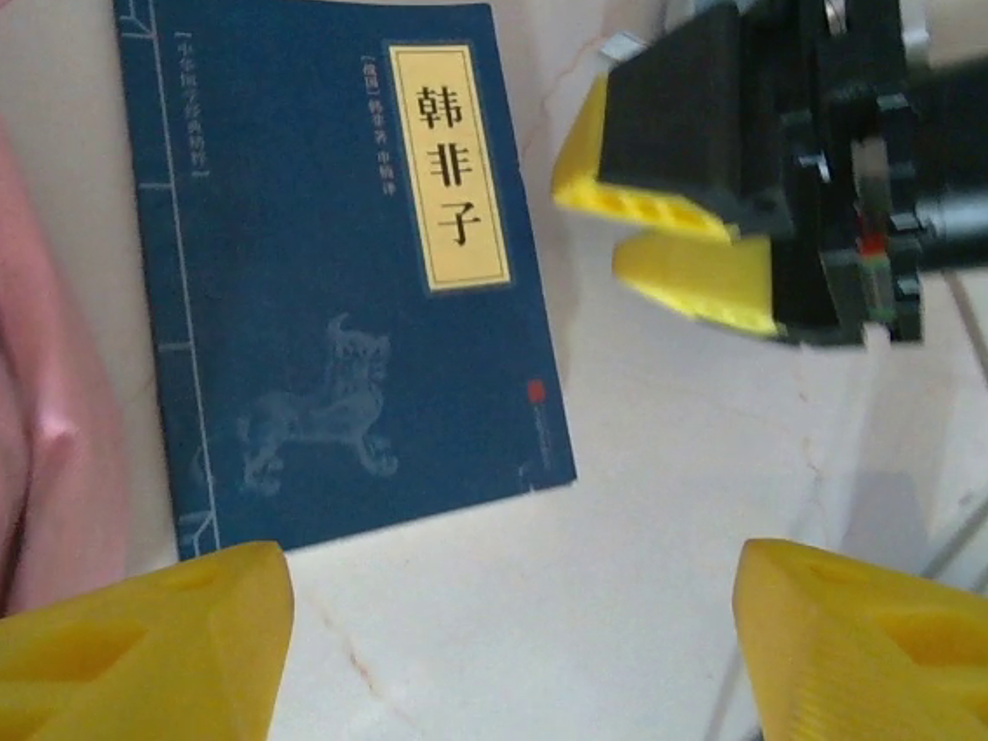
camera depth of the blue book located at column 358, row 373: 0.22 m
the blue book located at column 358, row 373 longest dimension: 0.18 m
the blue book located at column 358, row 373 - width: 0.13 m
